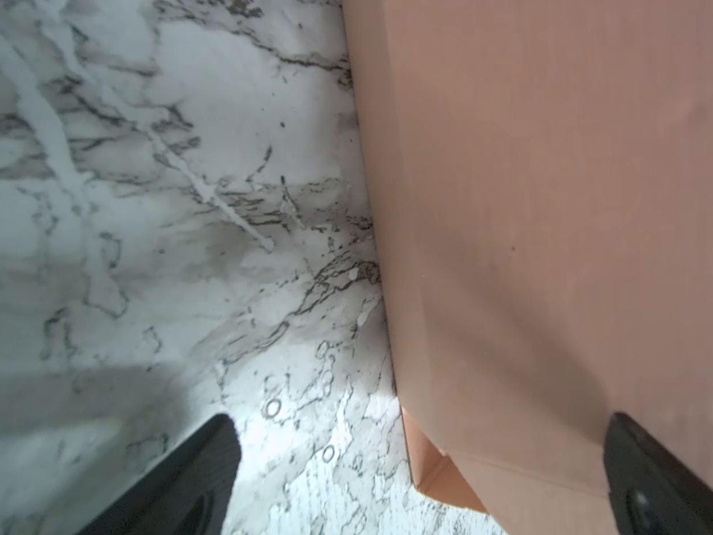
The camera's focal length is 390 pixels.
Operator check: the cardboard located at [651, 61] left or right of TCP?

right

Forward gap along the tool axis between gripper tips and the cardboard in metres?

0.019

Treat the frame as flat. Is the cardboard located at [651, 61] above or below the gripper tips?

above

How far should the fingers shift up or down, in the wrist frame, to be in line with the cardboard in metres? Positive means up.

0.079

